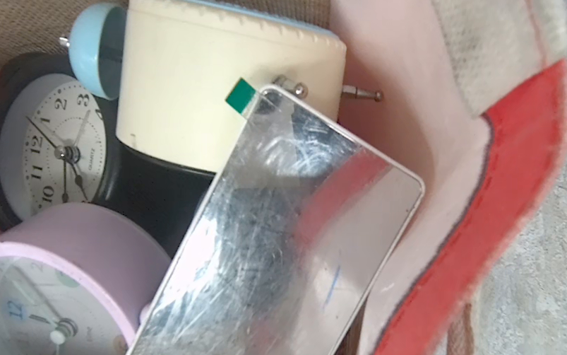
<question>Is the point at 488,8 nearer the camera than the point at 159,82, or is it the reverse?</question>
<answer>The point at 488,8.</answer>
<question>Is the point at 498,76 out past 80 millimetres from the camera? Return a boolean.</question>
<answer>True</answer>
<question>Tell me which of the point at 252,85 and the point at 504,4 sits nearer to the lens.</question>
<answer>The point at 504,4.</answer>
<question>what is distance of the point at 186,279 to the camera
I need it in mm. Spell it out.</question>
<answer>One hundred sixty-five millimetres.</answer>
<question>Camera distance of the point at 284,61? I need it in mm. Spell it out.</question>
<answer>One hundred seventy-five millimetres.</answer>
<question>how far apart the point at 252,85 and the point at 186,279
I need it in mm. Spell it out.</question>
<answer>Sixty-six millimetres.</answer>
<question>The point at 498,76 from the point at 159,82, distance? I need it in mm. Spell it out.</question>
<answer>One hundred twenty-one millimetres.</answer>
